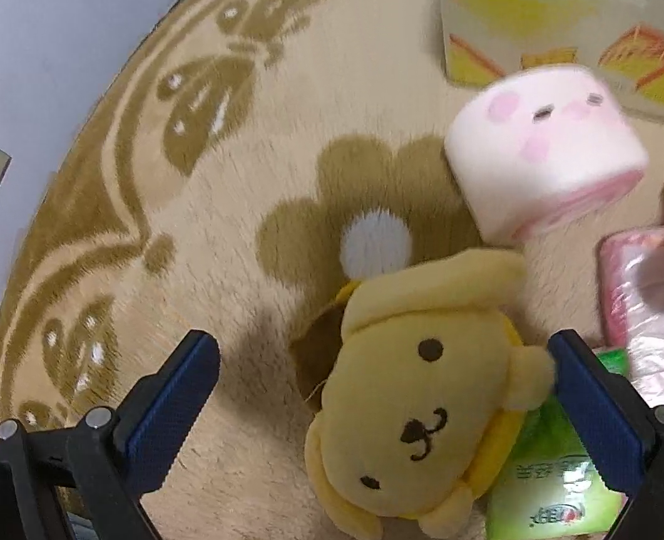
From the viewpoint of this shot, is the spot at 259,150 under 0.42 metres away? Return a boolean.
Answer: True
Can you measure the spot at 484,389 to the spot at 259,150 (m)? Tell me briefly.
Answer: Roughly 0.165 metres in a straight line.
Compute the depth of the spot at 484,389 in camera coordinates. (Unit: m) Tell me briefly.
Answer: Estimated at 0.097 metres.
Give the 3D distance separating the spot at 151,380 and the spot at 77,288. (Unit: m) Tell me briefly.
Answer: Approximately 0.205 metres.
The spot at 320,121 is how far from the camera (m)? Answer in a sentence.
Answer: The camera is 0.196 metres from the spot at 320,121.
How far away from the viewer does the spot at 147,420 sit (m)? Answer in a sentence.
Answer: I'd say 0.072 metres.
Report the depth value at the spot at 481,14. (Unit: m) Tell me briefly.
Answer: About 0.123 metres.
